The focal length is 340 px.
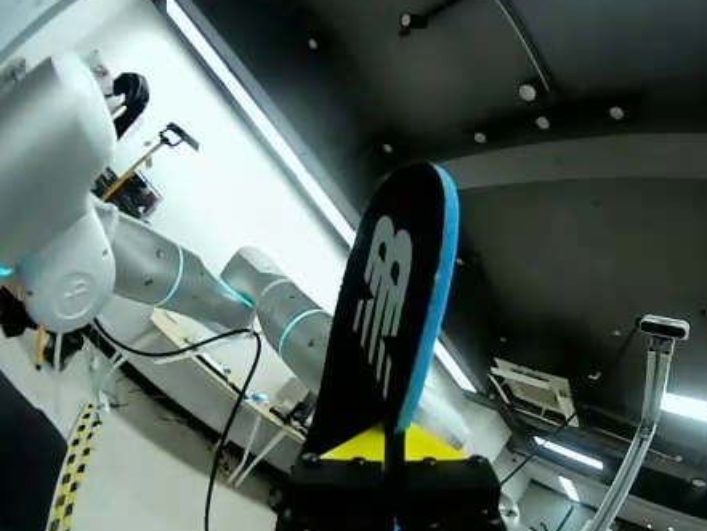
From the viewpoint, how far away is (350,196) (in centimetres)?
319.9

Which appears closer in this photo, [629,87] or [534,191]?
[629,87]

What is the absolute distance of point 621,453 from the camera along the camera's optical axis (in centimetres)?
294.9

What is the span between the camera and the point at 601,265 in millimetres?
2163

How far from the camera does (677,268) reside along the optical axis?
156.6 centimetres

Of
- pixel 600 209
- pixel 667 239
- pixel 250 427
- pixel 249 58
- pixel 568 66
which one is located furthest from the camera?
pixel 250 427

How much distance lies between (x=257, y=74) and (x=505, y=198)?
245.2 cm

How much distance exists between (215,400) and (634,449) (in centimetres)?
331.1

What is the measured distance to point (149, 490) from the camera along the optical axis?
149.6cm

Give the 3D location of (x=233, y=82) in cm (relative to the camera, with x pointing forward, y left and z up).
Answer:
(256.4, 110.7, 163.7)

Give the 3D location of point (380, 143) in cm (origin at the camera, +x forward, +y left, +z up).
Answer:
(316.1, -24.1, 120.0)

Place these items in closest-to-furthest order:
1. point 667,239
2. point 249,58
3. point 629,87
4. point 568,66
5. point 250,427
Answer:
1. point 629,87
2. point 568,66
3. point 667,239
4. point 249,58
5. point 250,427

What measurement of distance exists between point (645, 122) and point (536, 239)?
1.602 m

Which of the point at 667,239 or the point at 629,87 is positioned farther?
the point at 667,239

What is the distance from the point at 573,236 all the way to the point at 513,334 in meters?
1.834

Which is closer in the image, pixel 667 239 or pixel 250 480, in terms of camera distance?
pixel 667 239

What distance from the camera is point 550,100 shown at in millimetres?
1634

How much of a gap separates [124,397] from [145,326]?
0.663m

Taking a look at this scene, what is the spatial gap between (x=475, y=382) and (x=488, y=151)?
9.786 ft

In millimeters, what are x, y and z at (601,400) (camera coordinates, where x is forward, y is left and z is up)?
(2994, -2951, -1569)

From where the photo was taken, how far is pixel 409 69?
228.0 cm

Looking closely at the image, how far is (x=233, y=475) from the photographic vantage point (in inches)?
96.08

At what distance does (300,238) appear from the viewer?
10.751 ft
